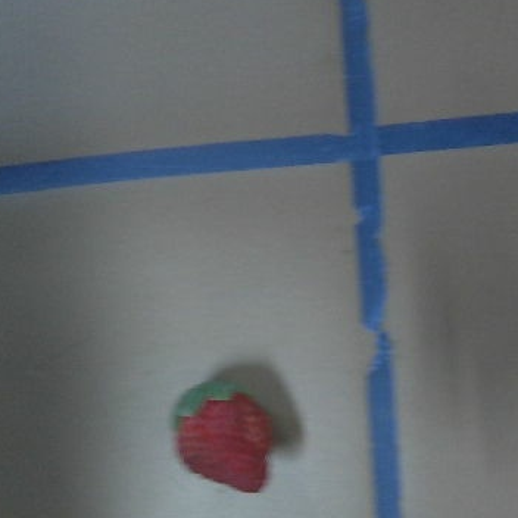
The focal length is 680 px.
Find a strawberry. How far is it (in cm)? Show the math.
Pixel: (222, 428)
Endpoints: (174, 414), (268, 449)
Apparent size = √((268 - 174)² + (449 - 414)²) = 100 px
Real size ≈ 3.2 cm
Distance from the camera = focal length × real size / apparent size = 680 × 3.2 / 100 = 21.8 cm
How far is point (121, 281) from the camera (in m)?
0.24
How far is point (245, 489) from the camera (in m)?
0.22
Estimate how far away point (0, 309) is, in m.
0.25
